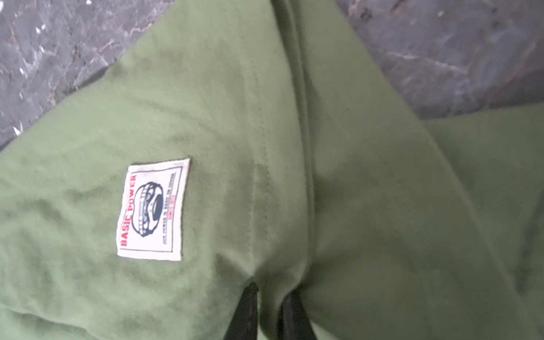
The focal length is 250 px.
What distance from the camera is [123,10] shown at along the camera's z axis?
118 millimetres

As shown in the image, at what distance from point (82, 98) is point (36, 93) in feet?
0.186

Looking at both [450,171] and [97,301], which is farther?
[97,301]

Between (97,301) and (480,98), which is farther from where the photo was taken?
(97,301)

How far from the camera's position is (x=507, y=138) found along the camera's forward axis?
75 millimetres

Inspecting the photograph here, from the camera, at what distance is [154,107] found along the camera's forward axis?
0.366ft

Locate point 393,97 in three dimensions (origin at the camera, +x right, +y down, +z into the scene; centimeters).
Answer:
(4.2, -2.3, 8.4)

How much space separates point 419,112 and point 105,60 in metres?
0.151

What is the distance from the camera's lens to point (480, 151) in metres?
0.078

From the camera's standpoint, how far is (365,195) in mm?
91

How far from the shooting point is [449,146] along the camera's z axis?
0.081 m

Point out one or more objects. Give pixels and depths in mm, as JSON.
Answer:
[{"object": "white sewn label", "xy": [153, 209], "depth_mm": 117}]

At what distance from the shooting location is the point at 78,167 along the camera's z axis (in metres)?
0.141

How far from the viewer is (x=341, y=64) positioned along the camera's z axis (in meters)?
0.087

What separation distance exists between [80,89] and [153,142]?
2.60 inches

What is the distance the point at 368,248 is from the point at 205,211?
0.067 m

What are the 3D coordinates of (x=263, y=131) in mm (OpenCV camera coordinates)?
(-3, -14, 96)
